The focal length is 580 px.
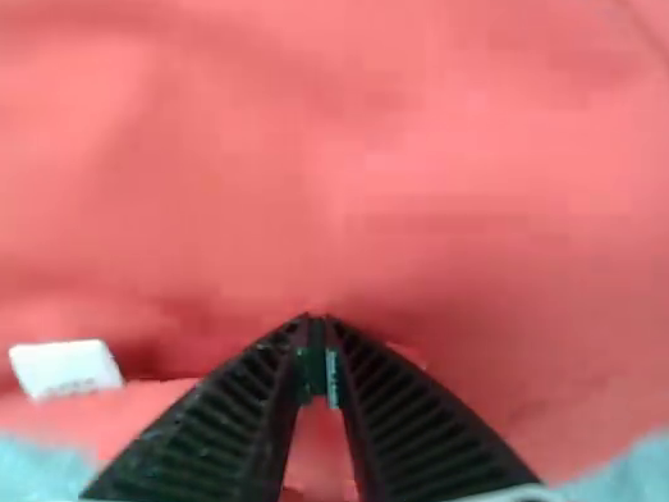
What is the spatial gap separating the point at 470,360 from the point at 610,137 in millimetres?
61

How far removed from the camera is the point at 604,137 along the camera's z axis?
112 mm

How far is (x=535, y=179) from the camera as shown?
118mm

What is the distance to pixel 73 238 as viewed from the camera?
5.46 inches

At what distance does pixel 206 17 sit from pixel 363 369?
7.4 centimetres

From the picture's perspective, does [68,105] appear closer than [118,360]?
Yes

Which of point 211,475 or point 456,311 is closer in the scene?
point 211,475

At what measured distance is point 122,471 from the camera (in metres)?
0.09

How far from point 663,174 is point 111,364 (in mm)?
135

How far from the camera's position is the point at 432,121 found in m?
0.12

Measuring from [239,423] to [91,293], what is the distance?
68mm

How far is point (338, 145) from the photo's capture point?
122mm

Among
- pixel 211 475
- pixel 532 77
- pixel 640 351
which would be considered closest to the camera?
pixel 211 475

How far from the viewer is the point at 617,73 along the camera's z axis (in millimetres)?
108

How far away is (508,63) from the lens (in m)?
0.11

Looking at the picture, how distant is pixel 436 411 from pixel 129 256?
3.25 inches

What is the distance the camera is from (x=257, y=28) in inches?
4.42

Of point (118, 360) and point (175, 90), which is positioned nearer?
point (175, 90)

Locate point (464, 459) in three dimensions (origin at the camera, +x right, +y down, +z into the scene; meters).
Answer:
(0.020, 0.032, 0.088)

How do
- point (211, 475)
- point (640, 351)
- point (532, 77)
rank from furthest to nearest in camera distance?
point (640, 351) → point (532, 77) → point (211, 475)

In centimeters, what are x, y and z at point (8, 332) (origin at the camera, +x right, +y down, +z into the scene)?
(-8.4, 2.1, 15.3)

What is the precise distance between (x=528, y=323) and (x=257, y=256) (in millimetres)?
65

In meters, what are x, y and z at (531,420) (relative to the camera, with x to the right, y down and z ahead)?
(0.051, 0.044, 0.149)
